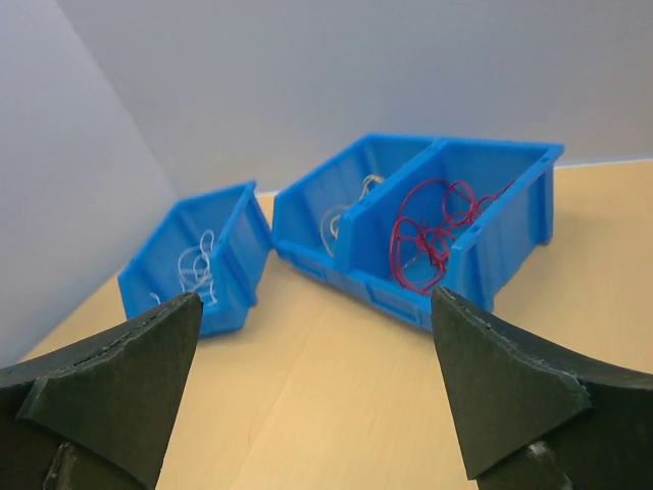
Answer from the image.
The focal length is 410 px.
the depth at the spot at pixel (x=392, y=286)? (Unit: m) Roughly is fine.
0.43 m
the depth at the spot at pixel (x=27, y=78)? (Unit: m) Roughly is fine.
0.70 m
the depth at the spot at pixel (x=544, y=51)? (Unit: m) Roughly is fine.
0.52 m
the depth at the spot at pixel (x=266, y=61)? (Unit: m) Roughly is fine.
0.69 m
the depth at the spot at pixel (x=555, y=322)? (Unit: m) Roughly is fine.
0.39 m
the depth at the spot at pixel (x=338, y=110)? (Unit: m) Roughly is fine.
0.70 m
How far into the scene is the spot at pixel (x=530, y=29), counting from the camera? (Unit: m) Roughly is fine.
0.51 m
